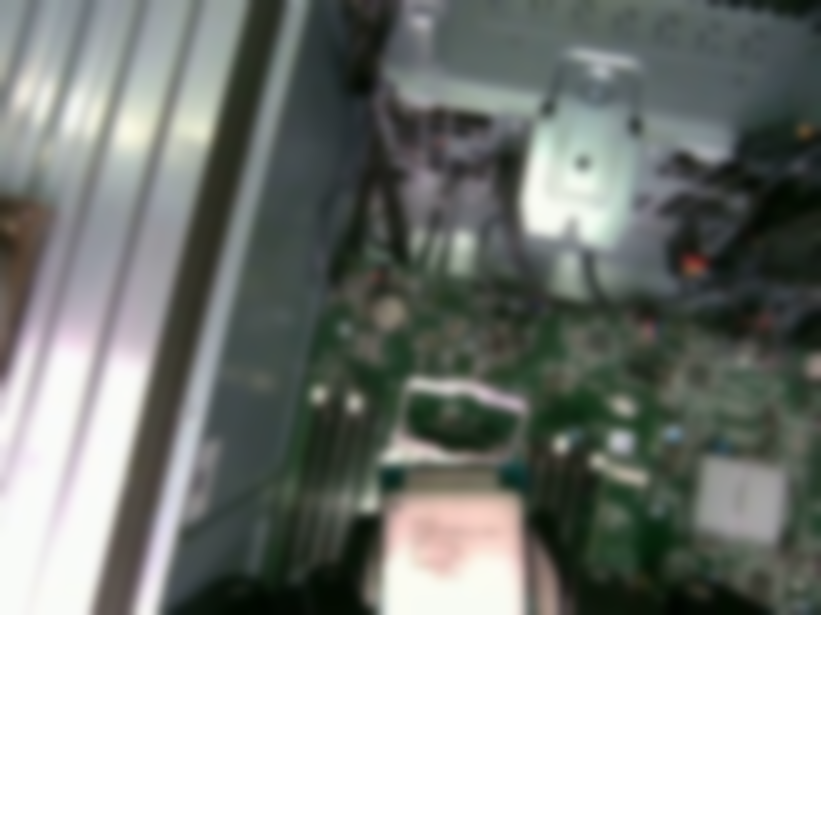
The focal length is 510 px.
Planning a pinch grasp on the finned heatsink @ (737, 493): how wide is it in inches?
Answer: 1.9 in
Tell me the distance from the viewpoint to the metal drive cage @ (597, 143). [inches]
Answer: 8.8 in
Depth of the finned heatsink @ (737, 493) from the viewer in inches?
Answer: 10.8 in
